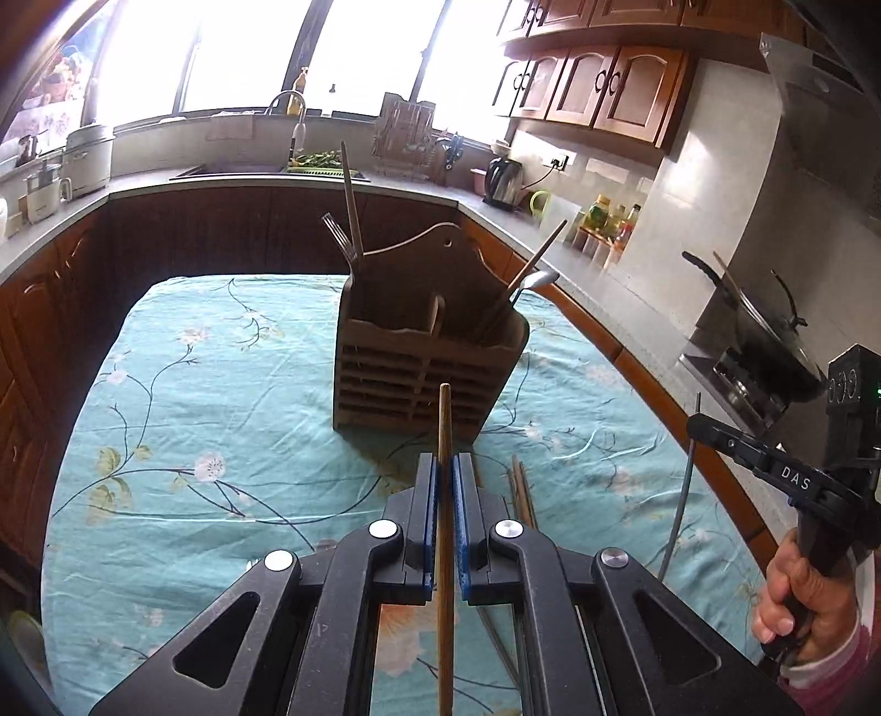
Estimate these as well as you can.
**Question:** is the kettle at (504, 181) closer to the camera than the slatted wooden utensil holder at (430, 363) or farther? one word please
**Answer:** Farther.

**Question:** Is the width of the slatted wooden utensil holder at (430, 363) smaller than 9.4 centimetres? Yes or no?
**Answer:** No.

**Question:** Starting at the kettle at (504, 181) in the picture, would you move down or up to reach the slatted wooden utensil holder at (430, 363)?
**Answer:** Down.

